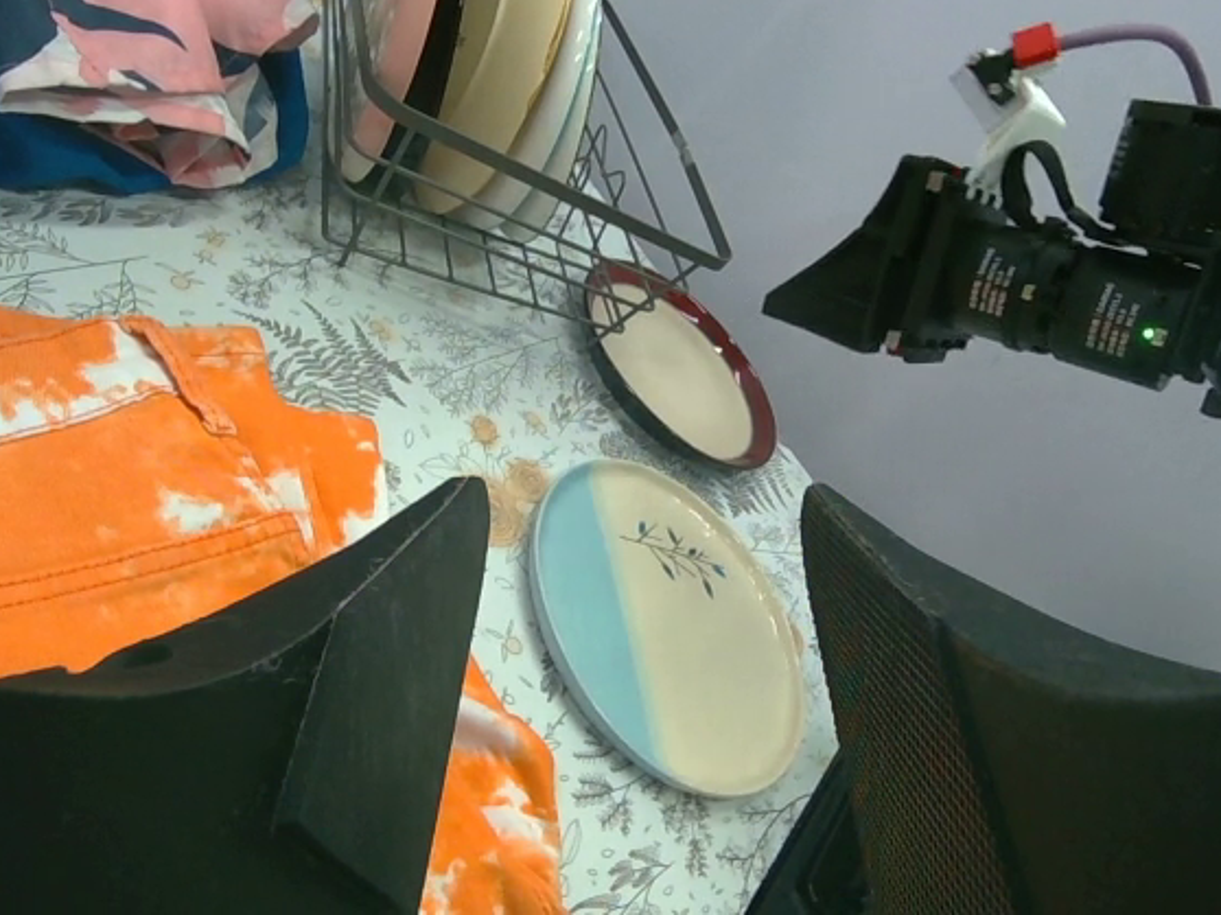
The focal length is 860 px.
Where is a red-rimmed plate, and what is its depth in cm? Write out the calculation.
Pixel: (670, 366)
Edges: (587, 282), (765, 460)
Size in the image = sqrt((765 - 587)**2 + (460 - 282)**2) = 252 px
True size ~ 19.8 cm
Distance from the camera = focal length * true size / size in the image = 860 * 19.8 / 252 = 67.6 cm
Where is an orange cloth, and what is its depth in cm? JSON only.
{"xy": [145, 482], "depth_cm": 29.1}
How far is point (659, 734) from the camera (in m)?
0.436
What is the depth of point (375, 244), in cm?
53.0
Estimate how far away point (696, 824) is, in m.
0.424
